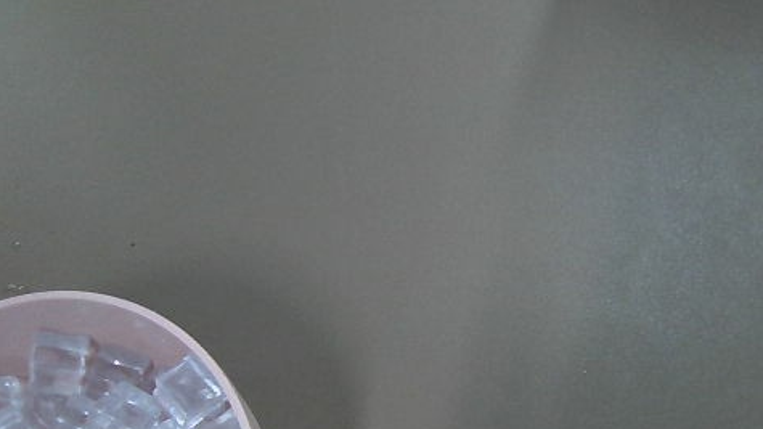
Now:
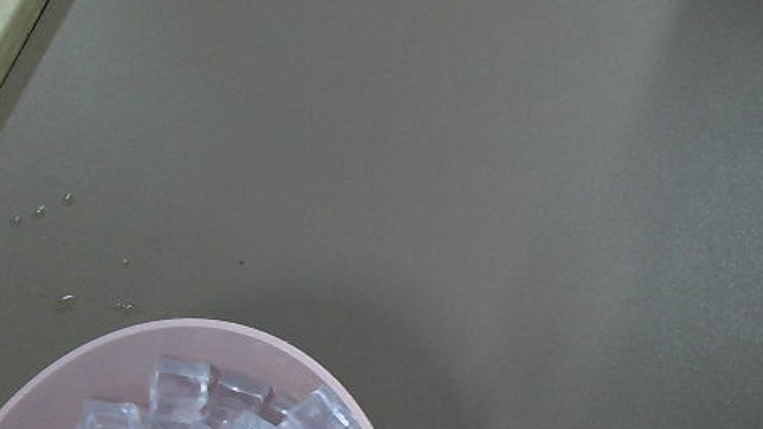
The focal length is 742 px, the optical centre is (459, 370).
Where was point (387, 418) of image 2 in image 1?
[272, 392]
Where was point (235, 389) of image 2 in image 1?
[116, 362]
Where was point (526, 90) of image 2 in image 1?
[409, 82]
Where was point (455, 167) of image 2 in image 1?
[341, 154]
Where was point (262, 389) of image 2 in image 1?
[142, 362]
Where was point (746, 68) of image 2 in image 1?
[611, 65]
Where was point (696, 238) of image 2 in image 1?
[561, 222]
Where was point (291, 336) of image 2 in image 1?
[181, 315]
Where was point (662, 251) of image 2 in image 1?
[531, 234]
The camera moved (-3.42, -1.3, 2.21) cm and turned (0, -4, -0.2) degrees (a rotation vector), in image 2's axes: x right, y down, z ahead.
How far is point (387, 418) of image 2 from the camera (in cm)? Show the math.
Match in image 1: (272, 392)
Lens distortion: small
Without the rotation = (272, 392) rotated by (0, 4, 0.2) degrees = (326, 391)
Parallax in x = 326 - 387 = -61 px
Pixels from centre = 326 - 459 = -133 px
Depth = (focal length · move right - pixels from centre · move ahead) / parallax = (742 · (-3.42) - (-133) · 2.21) / (-61) = (-2537.64 - (-293.93)) / (-61) = -2243.71 / (-61) = 36.8 cm
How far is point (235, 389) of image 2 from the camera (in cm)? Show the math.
Match in image 1: (116, 362)
Lens distortion: small
Without the rotation = (116, 362) rotated by (0, 4, 0.2) degrees = (177, 361)
Parallax in x = 177 - 235 = -58 px
Pixels from centre = 177 - 459 = -282 px
Depth = (focal length · move right - pixels from centre · move ahead) / parallax = (742 · (-3.42) - (-282) · 2.21) / (-58) = (-2537.64 - (-623.22)) / (-58) = -1914.42 / (-58) = 33.0 cm
